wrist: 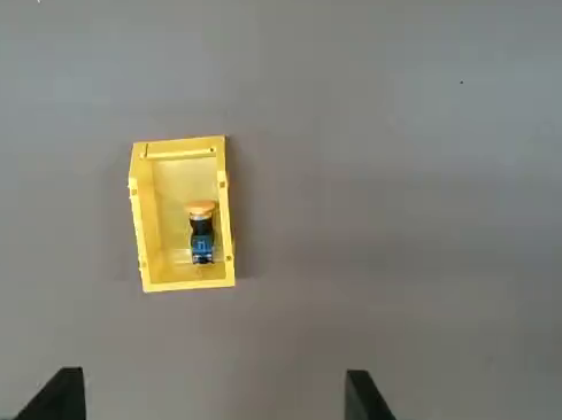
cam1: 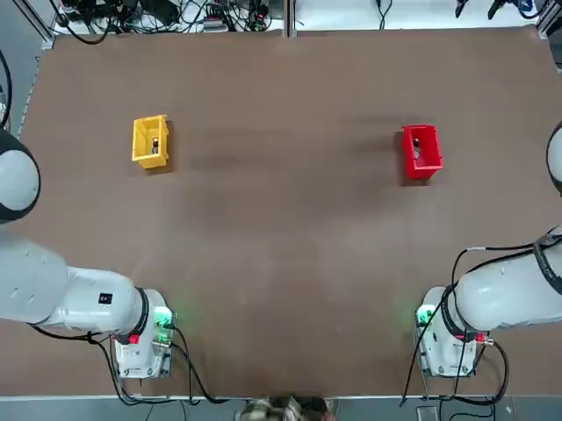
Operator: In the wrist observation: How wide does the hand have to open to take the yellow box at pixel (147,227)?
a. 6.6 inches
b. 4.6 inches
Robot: b
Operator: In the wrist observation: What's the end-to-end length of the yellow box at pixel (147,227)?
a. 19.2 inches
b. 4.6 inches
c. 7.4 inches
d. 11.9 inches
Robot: c
